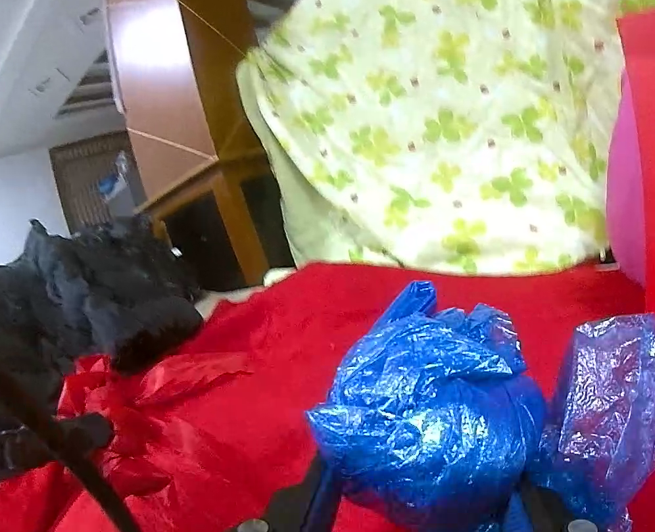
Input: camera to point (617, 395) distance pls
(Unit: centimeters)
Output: ~8.6 cm
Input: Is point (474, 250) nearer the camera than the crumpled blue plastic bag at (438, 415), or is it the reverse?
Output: The crumpled blue plastic bag at (438, 415)
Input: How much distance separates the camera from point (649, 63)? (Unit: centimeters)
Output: ~19.5 cm
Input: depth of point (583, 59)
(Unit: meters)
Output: ~0.572 m
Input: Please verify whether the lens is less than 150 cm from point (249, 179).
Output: Yes
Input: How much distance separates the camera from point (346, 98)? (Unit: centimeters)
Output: ~103.8 cm
